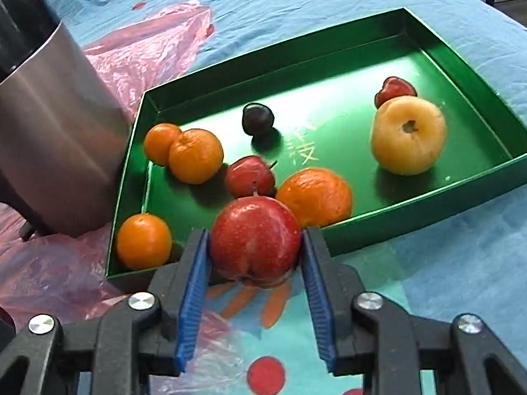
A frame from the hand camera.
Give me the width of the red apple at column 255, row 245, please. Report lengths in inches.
approximately 1.2 in
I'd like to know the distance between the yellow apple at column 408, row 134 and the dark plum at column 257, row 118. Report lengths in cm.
approximately 12.6 cm
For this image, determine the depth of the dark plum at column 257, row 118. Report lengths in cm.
approximately 28.0 cm
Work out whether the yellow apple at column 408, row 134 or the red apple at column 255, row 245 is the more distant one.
the yellow apple
